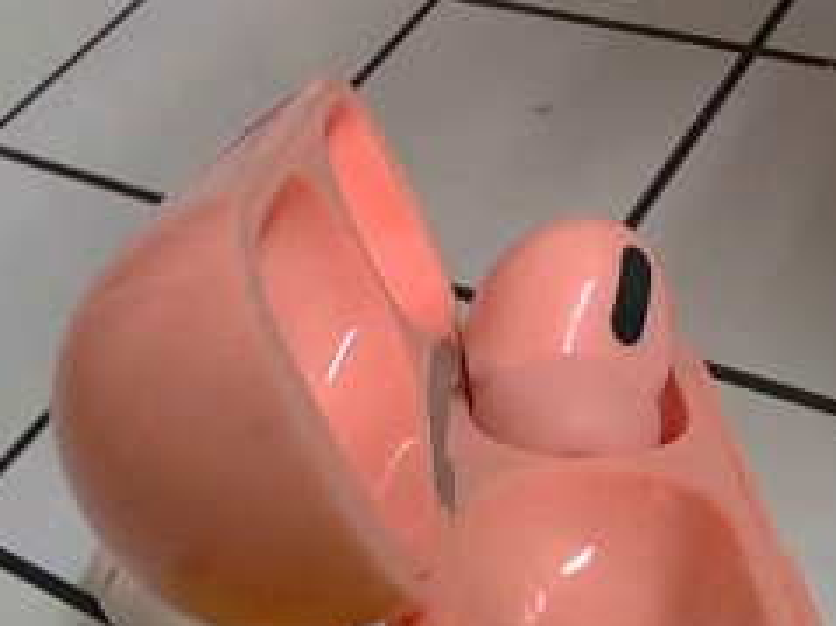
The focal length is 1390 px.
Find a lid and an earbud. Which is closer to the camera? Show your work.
Lid: pixel (260, 354), depth ~ 5.8 cm
Earbud: pixel (571, 333), depth ~ 9.2 cm
Compare the depths: 5.8 < 9.2
Answer: lid
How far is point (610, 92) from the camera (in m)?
0.358
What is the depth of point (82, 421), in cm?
6.2
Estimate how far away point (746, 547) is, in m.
0.075
